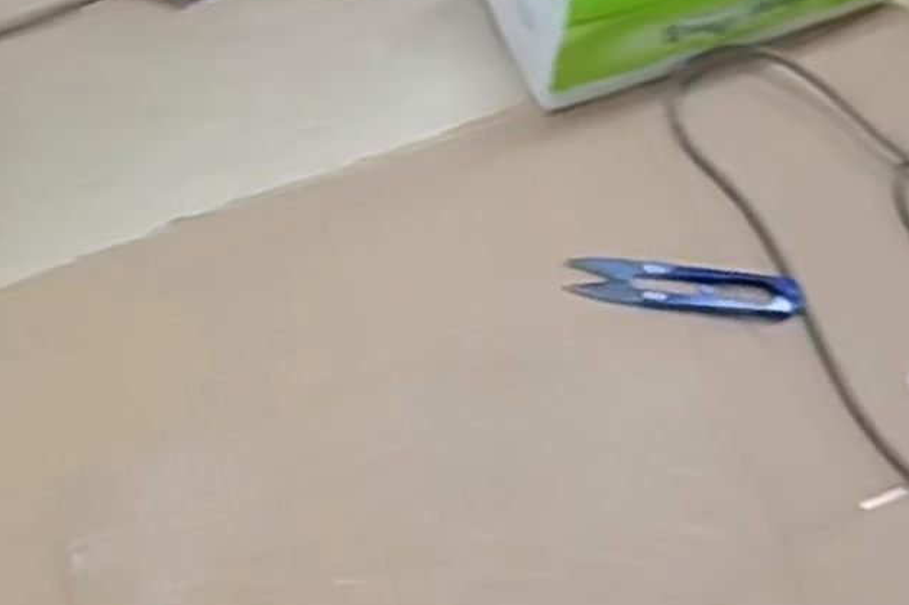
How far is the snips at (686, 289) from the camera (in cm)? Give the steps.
Edge pixels: (574, 281), (805, 304)
Actual size ≈ 10.7 cm
Size in the image = √((805 - 574)² + (304 - 281)²) = 232 px
Focal length ≈ 1150 px
Depth = focal length × actual size / size in the image = 1150 × 10.7 / 232 = 53.0 cm
